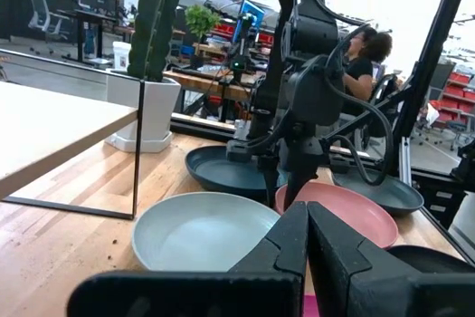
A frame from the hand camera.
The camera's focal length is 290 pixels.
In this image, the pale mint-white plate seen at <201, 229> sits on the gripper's left.
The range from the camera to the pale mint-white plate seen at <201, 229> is 40.7 centimetres.
